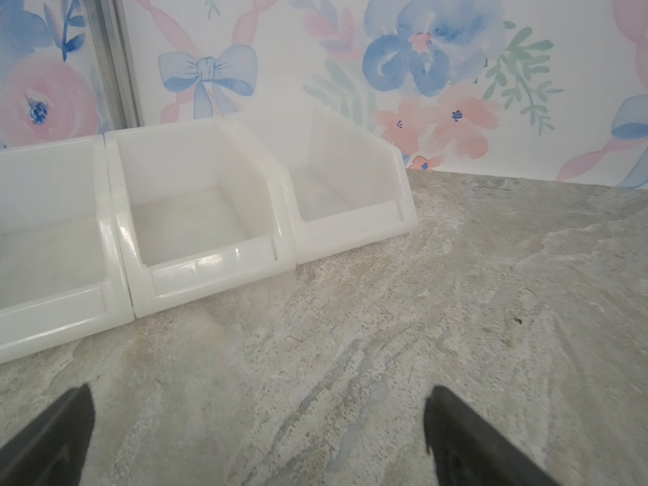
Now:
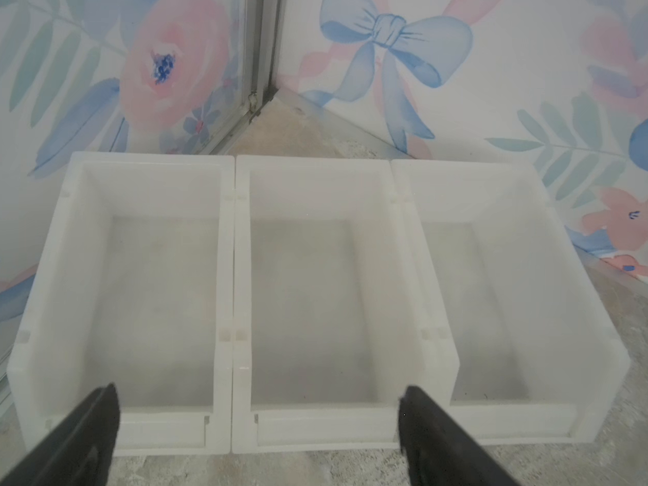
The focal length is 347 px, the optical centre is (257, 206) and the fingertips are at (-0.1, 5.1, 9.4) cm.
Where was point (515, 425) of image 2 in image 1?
[359, 225]
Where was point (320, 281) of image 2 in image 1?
[203, 223]
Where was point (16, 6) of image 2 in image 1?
out of view
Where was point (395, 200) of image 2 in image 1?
[230, 129]
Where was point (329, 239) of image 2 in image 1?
[206, 198]
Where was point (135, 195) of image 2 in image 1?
[20, 193]
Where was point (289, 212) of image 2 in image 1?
[165, 186]
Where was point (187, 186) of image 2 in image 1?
[67, 172]
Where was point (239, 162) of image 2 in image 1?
[107, 135]
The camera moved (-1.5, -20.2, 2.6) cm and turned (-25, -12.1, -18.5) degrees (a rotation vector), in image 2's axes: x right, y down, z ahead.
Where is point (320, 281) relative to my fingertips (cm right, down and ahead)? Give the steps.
Match in image 1: (203, 223)
Lens distortion: small
Without the rotation = (203, 223) rotated by (25, 12.1, 18.5) degrees = (298, 60)
Parallax in y = 60 - 281 = -221 px
Pixels from centre = 60 - 206 = -146 px
Depth = (focal length * move down - pixels from centre * move ahead) / parallax = (347 * (-20.2) - (-146) * 2.6) / (-221) = (-7009.4 - (-379.6)) / (-221) = -6629.8 / (-221) = 30.0 cm
Right of the camera ~ 5.4 cm
Down from the camera ~ 6.1 cm
From the fingertips = (right, down, depth) - fingertips = (5.4, 6.1, 30.0) - (-0.1, 5.1, 9.4) = (5.5, 1.0, 20.6) cm
Between the fingers? no
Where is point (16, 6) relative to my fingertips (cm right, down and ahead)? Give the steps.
Match in image 1: out of view, so can't triangulate
Depth ~ 18.1 cm
Right of the camera ~ -12.6 cm
Down from the camera ~ -9.8 cm
From the fingertips = (right, down, depth) - fingertips = (-12.6, -9.8, 18.1) - (-0.1, 5.1, 9.4) = (-12.5, -14.9, 8.7) cm
Between the fingers? no
